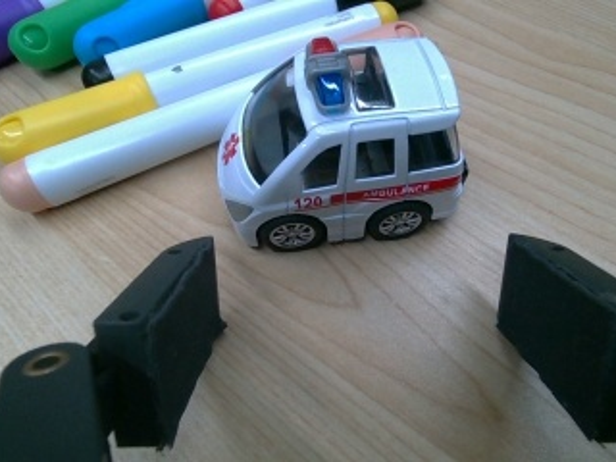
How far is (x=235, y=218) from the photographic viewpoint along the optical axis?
107 mm

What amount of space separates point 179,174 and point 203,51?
0.143ft

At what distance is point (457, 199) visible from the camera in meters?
0.107

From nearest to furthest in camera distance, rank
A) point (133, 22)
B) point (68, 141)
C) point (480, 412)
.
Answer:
point (480, 412) → point (68, 141) → point (133, 22)

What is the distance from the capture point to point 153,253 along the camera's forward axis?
118mm

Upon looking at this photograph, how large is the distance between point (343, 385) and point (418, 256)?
4.0 centimetres

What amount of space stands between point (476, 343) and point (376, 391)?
0.028 meters

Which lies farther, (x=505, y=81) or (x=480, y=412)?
(x=505, y=81)

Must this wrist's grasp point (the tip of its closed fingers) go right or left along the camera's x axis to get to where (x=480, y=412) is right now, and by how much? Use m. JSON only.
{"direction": "right", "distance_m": 0.026}

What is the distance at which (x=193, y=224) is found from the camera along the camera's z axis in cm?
12.2

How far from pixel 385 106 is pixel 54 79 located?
0.425 feet

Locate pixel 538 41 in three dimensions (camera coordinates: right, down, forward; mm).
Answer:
(89, -74, 158)

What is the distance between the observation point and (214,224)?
0.399 ft

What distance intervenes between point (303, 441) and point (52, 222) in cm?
9.4

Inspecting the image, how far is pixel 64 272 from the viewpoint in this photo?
116 mm

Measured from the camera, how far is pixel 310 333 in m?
0.104

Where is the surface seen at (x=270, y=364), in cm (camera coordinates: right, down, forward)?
(-0.9, 3.2, 10.1)

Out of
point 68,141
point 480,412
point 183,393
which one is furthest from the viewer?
point 68,141

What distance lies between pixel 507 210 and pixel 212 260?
8.6 cm

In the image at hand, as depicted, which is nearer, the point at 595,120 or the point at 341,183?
the point at 341,183

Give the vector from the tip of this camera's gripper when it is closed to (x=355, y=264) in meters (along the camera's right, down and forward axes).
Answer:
(0.000, 0.003, 0.001)

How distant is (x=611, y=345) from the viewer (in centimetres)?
5.9

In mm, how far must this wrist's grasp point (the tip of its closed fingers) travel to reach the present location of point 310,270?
13

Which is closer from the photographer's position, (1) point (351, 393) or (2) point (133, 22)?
(1) point (351, 393)

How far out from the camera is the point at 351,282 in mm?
111

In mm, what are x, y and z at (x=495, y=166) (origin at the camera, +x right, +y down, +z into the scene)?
(59, -20, 128)

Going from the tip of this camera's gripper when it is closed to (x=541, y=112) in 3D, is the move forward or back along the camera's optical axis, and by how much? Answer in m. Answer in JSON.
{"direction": "forward", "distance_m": 0.027}
